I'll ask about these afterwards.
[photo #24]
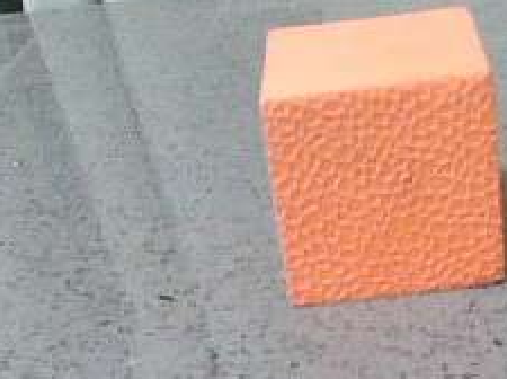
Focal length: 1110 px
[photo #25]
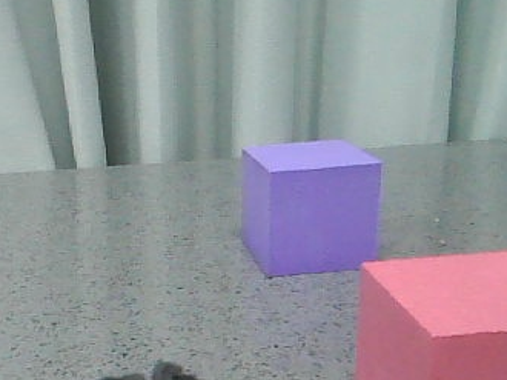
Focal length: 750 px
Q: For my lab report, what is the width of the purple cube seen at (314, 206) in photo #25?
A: Approximately 3.2 inches.
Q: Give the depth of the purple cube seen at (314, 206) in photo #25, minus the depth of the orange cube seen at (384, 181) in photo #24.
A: 4.4 inches.
